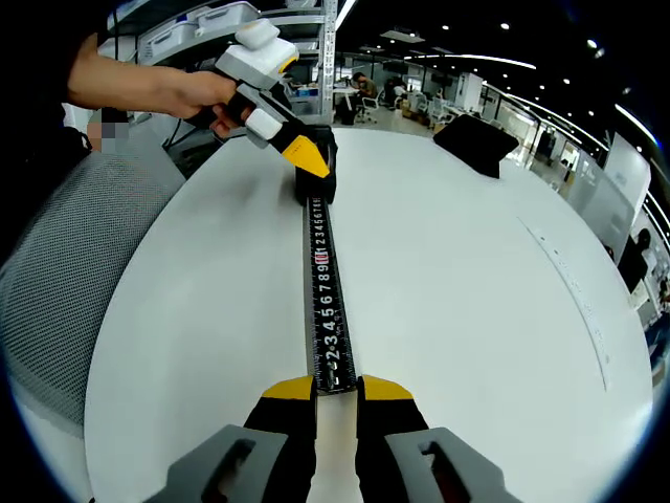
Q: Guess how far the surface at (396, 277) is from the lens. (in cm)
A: It's 17.3 cm away.
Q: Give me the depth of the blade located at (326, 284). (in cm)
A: I'd estimate 15.8 cm.
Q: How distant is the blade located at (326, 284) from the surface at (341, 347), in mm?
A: Roughly 50 mm in a straight line.
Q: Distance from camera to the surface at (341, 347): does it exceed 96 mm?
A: yep
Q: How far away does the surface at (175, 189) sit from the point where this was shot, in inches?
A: Maybe 12.0 in.
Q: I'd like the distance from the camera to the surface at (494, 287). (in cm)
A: That's 16.9 cm.
